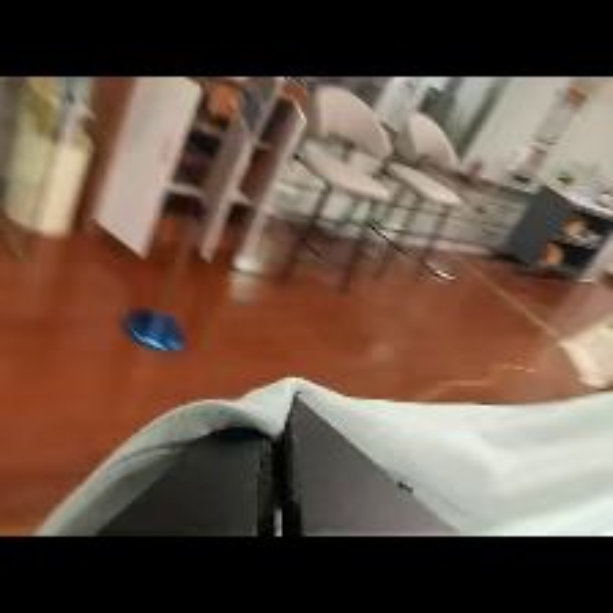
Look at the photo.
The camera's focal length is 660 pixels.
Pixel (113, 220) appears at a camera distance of 2.52 m.
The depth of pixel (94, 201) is 2.50 m.
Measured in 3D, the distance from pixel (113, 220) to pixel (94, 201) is 0.10 m.
